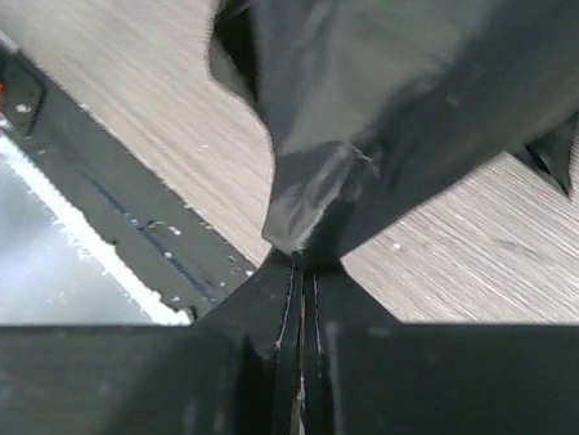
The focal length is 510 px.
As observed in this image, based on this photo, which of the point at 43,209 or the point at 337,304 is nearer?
the point at 337,304

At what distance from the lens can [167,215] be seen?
48.9 centimetres

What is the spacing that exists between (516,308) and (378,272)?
99mm

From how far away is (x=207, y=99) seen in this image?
441mm

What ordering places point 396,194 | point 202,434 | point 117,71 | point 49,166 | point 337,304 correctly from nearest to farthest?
point 202,434, point 337,304, point 396,194, point 117,71, point 49,166

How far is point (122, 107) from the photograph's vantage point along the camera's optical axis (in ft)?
1.637

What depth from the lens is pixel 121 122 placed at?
0.503 metres

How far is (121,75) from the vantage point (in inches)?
19.40

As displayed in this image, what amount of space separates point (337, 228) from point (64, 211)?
20.85 inches

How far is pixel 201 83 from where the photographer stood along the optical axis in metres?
0.442

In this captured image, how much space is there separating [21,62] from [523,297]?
22.27 inches

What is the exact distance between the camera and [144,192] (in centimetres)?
50.1

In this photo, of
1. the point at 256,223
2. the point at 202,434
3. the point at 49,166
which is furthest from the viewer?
the point at 49,166

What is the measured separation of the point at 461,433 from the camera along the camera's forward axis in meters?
0.030

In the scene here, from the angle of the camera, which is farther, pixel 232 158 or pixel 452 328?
pixel 232 158

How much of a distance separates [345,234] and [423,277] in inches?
10.71

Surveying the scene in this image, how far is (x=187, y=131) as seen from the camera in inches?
18.09

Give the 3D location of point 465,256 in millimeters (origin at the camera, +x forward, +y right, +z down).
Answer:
(346, 122, 27)

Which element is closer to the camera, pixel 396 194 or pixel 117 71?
pixel 396 194

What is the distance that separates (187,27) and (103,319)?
32.3 cm

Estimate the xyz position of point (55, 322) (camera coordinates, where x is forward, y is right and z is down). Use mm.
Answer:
(609, -273, 122)

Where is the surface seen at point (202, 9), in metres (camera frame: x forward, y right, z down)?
(0.428, -0.075, -0.180)

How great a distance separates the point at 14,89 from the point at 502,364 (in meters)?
0.652
